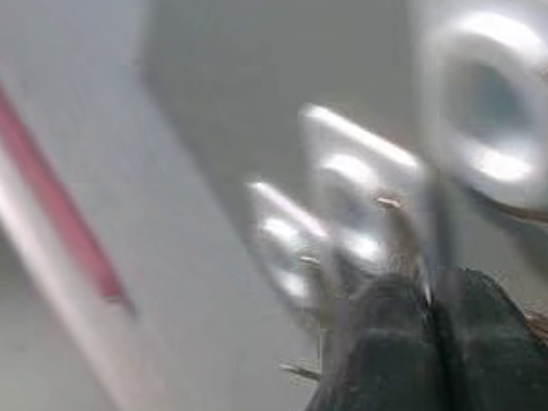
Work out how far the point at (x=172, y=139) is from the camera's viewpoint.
About 28.7 centimeters.
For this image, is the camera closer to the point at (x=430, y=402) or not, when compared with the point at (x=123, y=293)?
Yes.
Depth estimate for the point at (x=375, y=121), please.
About 14.7 centimeters.
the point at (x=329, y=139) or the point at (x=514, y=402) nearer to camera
The point at (x=514, y=402).
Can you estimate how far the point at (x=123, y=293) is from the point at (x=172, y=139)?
About 37.9 centimeters.
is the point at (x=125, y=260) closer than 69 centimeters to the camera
Yes.
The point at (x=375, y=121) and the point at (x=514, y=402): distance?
About 8.9 centimeters.
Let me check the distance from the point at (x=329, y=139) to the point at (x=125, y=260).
About 40.6 centimeters.
